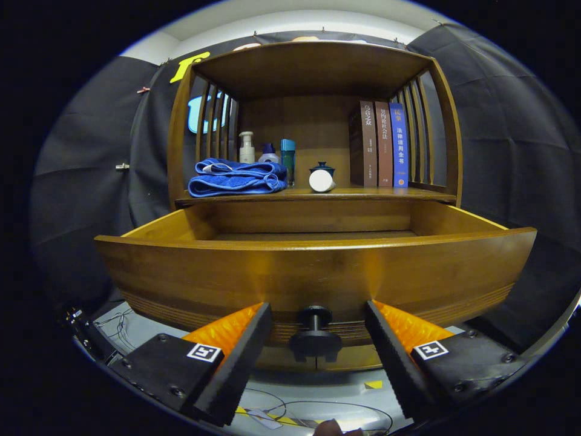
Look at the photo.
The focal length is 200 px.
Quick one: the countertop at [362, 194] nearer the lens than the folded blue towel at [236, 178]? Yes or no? yes
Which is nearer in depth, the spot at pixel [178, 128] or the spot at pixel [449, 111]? The spot at pixel [449, 111], it seems.
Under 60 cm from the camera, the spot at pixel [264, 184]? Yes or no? yes
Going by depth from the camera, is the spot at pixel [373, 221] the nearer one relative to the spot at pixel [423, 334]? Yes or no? no
